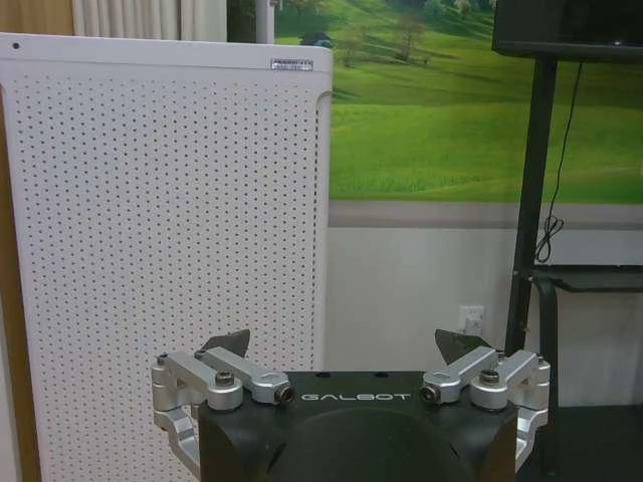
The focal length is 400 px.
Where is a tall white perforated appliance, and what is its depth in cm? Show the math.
Position in the image: (166, 201)
Edge pixels: (19, 257), (326, 257)
Apparent size = 326 - 19 = 307 px
True size ≈ 54.1 cm
Distance = focal length · true size / apparent size = 400 · 54.1 / 307 = 70.5 cm
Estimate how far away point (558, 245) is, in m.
1.280
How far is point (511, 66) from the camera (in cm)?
117.2
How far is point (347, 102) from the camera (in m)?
1.171
